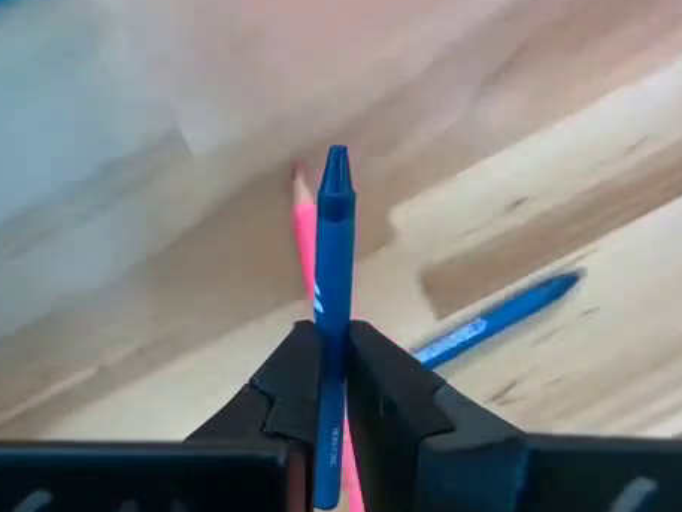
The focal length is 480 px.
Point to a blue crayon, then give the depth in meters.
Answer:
(332, 245), 0.097 meters

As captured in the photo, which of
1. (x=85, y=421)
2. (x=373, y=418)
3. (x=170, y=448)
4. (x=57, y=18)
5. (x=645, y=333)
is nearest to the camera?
(x=170, y=448)

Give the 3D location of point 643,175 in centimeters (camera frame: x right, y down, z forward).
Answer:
(10.3, -2.7, 17.6)

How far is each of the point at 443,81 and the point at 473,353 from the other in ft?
0.31

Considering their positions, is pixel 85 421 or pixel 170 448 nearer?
pixel 170 448

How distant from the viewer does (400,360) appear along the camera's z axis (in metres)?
0.09

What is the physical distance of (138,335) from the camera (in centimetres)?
15.6

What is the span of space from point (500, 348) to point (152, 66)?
0.15 metres

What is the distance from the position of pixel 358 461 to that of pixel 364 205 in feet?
0.30

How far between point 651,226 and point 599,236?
0.063 feet

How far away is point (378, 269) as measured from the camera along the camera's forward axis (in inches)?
6.53

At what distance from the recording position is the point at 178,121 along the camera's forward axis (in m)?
0.15

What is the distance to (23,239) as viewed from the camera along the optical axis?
0.474ft

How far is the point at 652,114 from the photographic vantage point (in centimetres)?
17.2

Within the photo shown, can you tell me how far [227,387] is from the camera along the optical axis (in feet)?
0.54

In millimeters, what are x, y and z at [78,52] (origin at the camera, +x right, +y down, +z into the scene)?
(-79, -61, 138)

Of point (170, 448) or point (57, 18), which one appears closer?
point (170, 448)

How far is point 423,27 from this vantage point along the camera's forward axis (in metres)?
0.15
